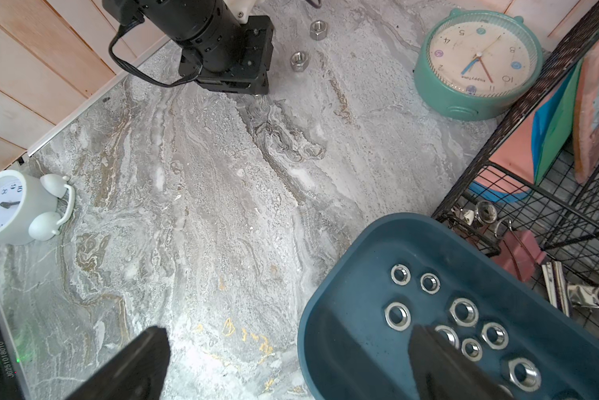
Which way and how far, horizontally and vertically, to line the fingers up with the round green clock?
A) right 21.9 cm; down 7.4 cm
B) left 21.9 cm; down 7.4 cm
C) right 21.9 cm; up 7.4 cm
D) left 21.9 cm; up 7.4 cm
C

State the distance between the gripper fingertips and the silver nut near (318, 29).
A) 12.6 cm
B) 22.8 cm
C) 41.1 cm
D) 7.0 cm
C

Please report the distance between the lens and the round green clock.
A) 44.3 cm
B) 31.0 cm
B

